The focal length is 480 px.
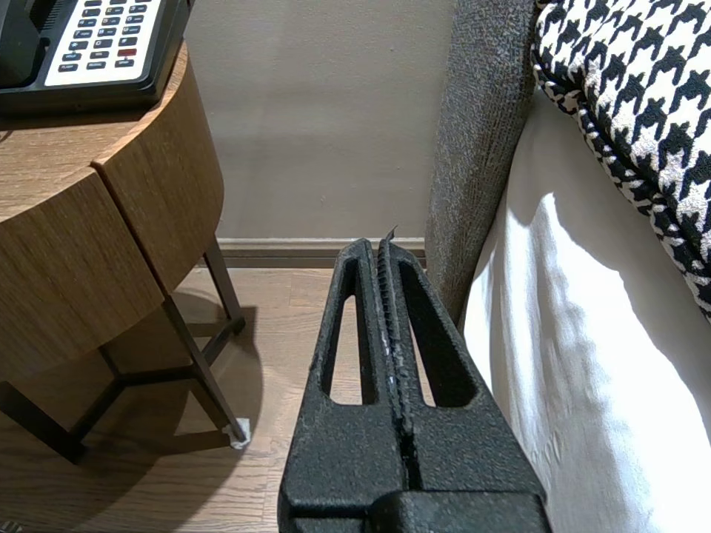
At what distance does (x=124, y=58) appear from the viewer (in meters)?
0.353

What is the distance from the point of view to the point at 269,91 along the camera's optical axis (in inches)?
27.08

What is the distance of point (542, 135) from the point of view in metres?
0.371

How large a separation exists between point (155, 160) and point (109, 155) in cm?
4.1

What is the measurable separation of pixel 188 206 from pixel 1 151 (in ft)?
0.472

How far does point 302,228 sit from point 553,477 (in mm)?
705

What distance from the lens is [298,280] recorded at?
104.4 cm

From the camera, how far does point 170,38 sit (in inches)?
15.02

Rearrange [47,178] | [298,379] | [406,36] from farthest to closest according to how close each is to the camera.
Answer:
[298,379]
[406,36]
[47,178]

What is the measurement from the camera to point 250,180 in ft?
2.815

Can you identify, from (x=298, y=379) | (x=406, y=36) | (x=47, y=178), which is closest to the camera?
(x=47, y=178)

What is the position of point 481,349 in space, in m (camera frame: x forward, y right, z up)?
(0.505, 0.131, -0.086)

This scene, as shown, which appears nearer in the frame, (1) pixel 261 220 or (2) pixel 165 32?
(2) pixel 165 32

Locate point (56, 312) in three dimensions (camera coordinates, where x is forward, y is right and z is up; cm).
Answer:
(35.0, -23.0, -3.5)

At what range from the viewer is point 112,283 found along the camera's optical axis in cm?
37.3

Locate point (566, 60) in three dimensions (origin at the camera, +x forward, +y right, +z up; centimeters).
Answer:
(30.0, 13.0, 12.7)

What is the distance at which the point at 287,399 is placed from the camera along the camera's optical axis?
0.831 m

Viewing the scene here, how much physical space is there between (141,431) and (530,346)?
0.688 metres

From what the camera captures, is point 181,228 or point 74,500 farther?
point 74,500

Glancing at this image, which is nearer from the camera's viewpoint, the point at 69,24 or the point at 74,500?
the point at 69,24

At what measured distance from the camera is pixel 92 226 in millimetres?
335

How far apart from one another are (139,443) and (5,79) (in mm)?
635

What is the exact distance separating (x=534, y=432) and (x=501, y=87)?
260mm
